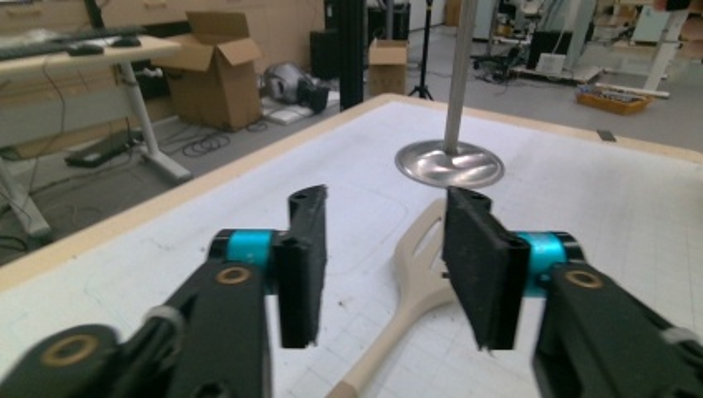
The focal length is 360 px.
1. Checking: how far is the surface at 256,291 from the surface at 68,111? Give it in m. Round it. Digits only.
2.0
